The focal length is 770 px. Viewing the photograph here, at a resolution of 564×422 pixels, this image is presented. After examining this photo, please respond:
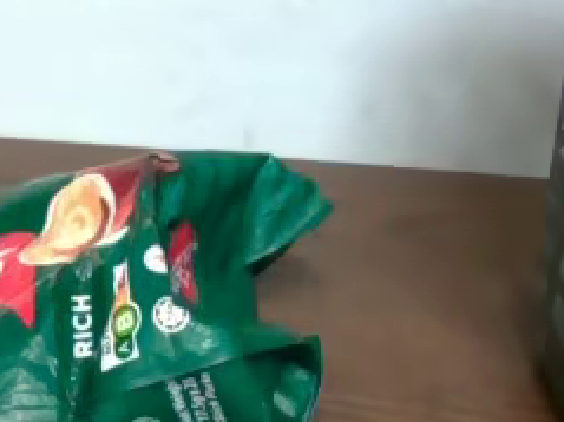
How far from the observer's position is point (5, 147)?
61.9 centimetres

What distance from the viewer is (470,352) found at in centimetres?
41.7

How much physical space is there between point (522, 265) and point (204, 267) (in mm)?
241

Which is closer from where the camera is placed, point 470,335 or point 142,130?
point 470,335

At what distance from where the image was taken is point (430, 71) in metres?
0.595

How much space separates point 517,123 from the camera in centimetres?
61.0

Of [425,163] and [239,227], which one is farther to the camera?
[425,163]

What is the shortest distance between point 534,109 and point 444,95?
65 mm

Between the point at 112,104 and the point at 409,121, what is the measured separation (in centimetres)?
23.4

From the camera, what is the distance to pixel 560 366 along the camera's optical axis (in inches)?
14.75

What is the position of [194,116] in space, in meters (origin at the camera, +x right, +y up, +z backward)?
(-0.072, 0.075, -0.622)

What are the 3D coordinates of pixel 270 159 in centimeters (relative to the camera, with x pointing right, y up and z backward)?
(-0.8, 2.5, -39.1)

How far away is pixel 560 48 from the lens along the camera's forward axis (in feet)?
1.910

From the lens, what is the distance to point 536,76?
23.32 inches

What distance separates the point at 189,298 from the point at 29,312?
0.061 m

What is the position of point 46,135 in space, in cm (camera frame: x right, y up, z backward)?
(-20.0, 6.4, -63.6)

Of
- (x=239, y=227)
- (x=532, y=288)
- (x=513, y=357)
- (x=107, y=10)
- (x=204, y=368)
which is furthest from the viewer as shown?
(x=107, y=10)

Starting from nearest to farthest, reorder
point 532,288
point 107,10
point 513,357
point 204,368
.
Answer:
1. point 204,368
2. point 513,357
3. point 532,288
4. point 107,10

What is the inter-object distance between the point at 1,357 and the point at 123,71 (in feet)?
1.239

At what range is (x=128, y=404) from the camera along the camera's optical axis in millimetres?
257

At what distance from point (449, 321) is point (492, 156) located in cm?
21.9

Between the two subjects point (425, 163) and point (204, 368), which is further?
point (425, 163)

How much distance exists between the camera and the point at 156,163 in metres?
0.328
